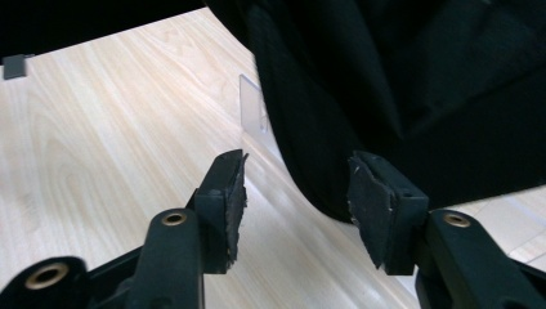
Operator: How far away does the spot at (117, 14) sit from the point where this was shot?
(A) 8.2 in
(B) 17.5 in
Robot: B
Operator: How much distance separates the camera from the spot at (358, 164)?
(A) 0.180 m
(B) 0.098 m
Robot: B
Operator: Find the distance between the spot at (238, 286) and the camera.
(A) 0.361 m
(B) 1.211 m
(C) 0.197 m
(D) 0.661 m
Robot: C
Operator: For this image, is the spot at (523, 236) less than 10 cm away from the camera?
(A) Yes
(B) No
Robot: B
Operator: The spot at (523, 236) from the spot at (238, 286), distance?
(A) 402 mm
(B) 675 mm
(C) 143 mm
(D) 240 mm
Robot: D
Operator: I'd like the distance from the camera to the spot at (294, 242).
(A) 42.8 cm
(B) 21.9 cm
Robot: B
